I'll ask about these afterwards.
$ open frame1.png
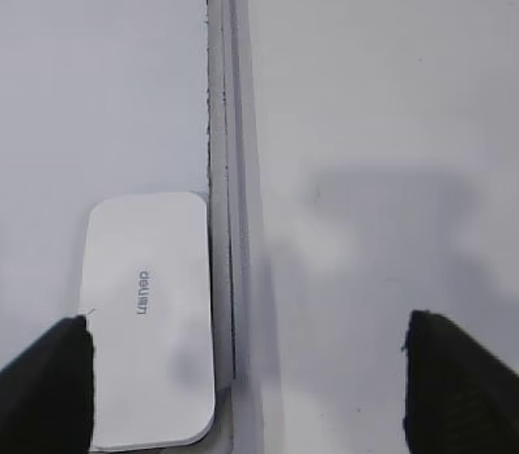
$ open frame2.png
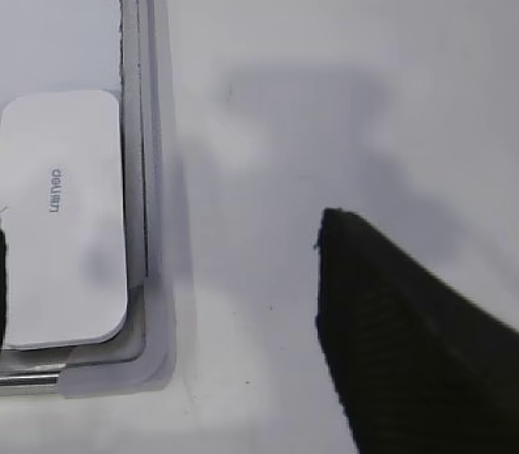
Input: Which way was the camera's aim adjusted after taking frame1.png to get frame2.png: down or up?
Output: down
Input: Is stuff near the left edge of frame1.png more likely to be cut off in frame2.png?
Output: yes
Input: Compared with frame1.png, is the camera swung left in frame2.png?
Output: no
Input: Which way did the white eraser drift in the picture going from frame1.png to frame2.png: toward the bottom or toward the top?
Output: toward the top
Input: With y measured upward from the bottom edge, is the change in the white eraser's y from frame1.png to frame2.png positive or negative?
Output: positive
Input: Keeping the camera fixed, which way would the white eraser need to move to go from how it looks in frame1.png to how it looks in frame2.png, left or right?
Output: left
